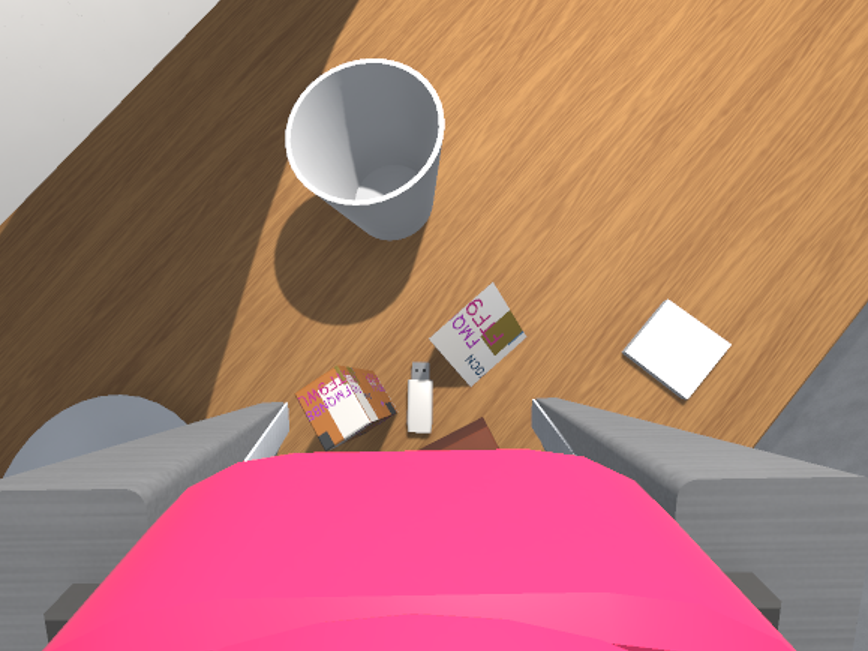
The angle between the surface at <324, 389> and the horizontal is 0°.
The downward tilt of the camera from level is 81°.
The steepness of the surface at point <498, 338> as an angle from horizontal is 52°.
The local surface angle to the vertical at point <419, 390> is 90°.
